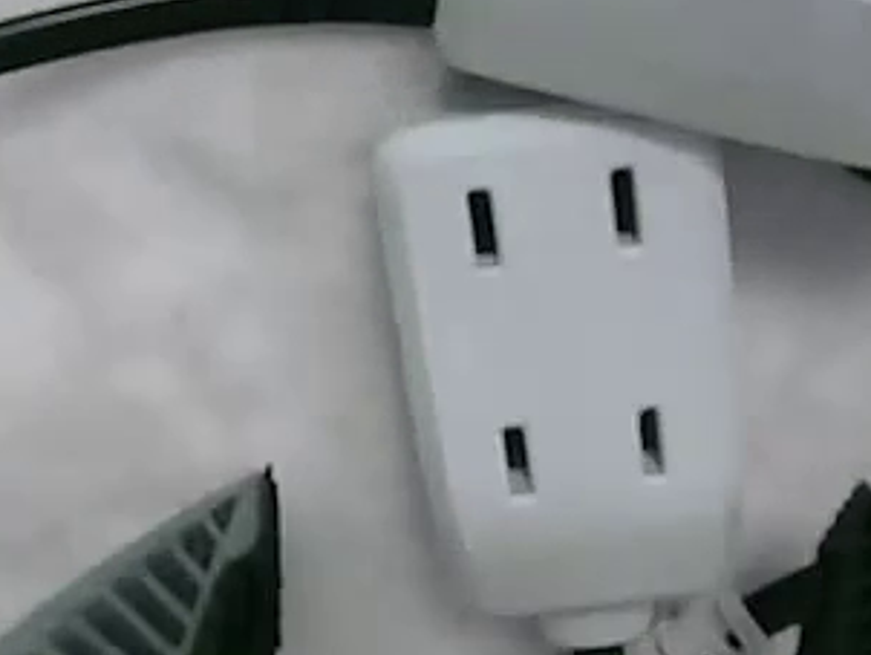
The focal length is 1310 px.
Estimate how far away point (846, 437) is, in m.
0.130
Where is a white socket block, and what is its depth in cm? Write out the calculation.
Pixel: (543, 281)
Opposite edges: (405, 389), (730, 366)
Span in pixels = sqrt((730 - 405)^2 + (389 - 366)^2) = 326 px
Real span ≈ 2.7 cm
Distance from the camera = focal length * real span / span in pixels = 1310 * 2.7 / 326 = 10.8 cm
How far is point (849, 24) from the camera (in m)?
0.088
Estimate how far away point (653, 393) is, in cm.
11.0
